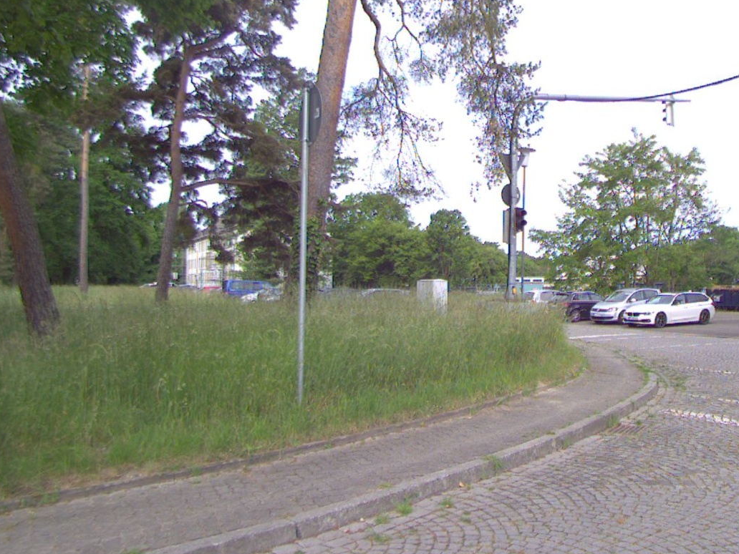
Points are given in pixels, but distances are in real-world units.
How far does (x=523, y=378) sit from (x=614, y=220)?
3378cm

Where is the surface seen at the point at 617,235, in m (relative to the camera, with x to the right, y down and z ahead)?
(14.98, -2.39, 41.01)

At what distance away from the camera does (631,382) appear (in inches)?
421

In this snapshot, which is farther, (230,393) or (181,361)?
(181,361)

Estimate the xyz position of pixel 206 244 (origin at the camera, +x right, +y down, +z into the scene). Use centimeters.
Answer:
(-655, -129, 3015)

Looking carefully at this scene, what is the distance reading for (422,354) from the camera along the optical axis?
8576mm

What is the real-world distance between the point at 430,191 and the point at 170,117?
15.7 meters

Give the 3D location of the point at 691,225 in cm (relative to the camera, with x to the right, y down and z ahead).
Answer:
(1945, -299, 4049)

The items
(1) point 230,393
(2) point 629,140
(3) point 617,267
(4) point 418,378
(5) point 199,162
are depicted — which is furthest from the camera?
(2) point 629,140

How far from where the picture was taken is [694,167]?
41.6 meters

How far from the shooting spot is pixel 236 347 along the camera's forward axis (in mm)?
8216

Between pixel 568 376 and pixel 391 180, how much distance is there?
269 inches

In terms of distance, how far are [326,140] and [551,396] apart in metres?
6.88

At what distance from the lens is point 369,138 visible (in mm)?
15654

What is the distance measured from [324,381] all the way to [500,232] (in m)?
12.2

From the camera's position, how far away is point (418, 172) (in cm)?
1535

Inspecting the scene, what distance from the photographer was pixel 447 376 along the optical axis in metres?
8.90

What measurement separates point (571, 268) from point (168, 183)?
860 inches

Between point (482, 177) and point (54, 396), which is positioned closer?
point (54, 396)

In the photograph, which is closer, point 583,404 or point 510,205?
point 583,404

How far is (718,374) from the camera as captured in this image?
12.4 metres

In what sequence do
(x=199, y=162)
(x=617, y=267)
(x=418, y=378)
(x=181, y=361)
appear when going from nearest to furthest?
1. (x=181, y=361)
2. (x=418, y=378)
3. (x=199, y=162)
4. (x=617, y=267)

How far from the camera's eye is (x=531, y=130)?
1573cm
